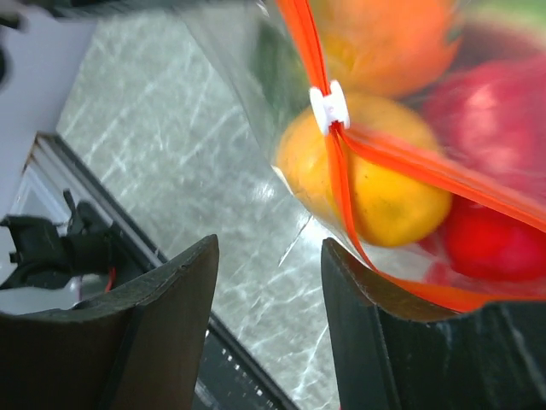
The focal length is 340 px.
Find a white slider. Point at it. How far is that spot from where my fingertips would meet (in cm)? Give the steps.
Where the fingertips would meet: pixel (267, 245), depth ≈ 14.9 cm
White slider: pixel (326, 108), depth ≈ 11.1 cm
Ahead = object depth − fingertip depth = 11.1 − 14.9 = -3.8 cm
Right of the fingertips ≈ 2.1 cm
Down from the fingertips ≈ -5.0 cm
Straight-line distance = √(ahead² + right² + down²) = √((-3.8)² + 2.1² + (-5.0)²) = 6.6 cm
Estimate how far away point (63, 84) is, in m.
0.603
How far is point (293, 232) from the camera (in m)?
0.369
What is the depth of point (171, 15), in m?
0.473
